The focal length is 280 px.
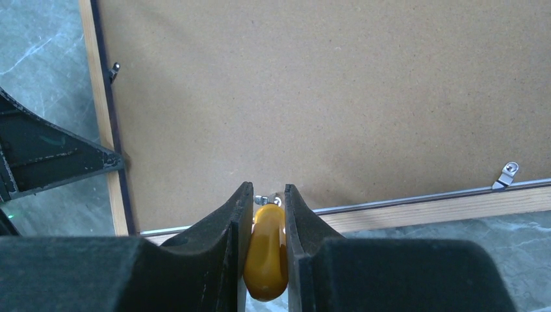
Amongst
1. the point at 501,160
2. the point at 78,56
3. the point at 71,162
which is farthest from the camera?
the point at 78,56

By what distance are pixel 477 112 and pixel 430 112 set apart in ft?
0.097

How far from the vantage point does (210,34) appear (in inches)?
9.70

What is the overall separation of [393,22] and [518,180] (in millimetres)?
139

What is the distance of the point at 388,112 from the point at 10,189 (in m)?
0.284

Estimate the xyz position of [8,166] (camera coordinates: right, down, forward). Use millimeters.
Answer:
(-199, 9, 204)

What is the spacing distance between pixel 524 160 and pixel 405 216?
3.34 inches

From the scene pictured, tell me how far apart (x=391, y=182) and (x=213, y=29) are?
0.640 feet

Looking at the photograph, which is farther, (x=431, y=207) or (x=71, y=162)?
(x=71, y=162)

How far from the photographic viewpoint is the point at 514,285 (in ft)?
0.643

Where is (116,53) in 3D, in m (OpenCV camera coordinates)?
(-0.161, -0.099, 0.275)

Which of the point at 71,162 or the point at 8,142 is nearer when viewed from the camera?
the point at 8,142

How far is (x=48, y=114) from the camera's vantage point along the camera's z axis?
0.312 metres

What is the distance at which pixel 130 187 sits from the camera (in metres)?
0.272

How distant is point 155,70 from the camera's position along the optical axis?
0.261 metres

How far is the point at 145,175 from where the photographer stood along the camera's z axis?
267 mm

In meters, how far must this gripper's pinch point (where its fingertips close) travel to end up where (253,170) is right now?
0.089

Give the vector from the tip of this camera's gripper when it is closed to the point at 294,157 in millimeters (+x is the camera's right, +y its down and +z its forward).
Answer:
(17, -16, 77)

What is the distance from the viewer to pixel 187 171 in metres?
0.254

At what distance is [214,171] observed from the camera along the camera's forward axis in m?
0.246

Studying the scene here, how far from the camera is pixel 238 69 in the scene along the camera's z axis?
23.8cm

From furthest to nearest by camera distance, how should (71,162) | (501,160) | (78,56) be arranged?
1. (78,56)
2. (71,162)
3. (501,160)

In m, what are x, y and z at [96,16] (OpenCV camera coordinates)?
(-0.186, -0.140, 0.282)

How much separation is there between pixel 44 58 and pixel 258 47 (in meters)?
0.258

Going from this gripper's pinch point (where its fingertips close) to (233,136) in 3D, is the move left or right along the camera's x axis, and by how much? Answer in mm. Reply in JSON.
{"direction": "left", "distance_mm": 34}

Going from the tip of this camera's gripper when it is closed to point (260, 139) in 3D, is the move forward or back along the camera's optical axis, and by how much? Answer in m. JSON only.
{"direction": "forward", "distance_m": 0.085}

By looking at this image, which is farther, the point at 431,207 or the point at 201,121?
the point at 201,121
